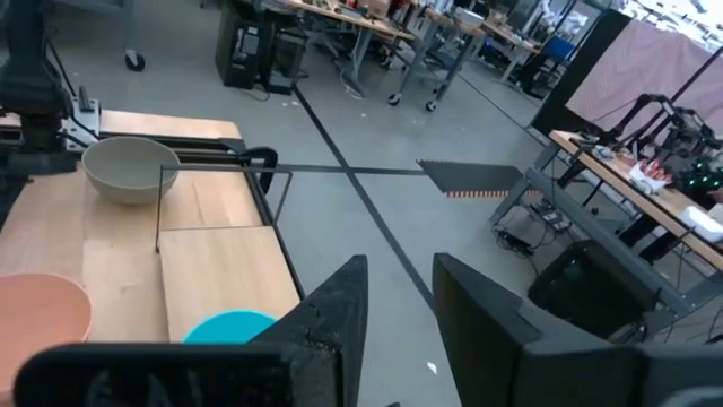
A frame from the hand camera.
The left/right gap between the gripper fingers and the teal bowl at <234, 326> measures 17.6 centimetres left.
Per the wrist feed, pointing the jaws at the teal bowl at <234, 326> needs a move down.
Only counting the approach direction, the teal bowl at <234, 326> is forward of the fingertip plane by 28.5 centimetres.
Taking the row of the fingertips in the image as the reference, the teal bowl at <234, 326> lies below it.
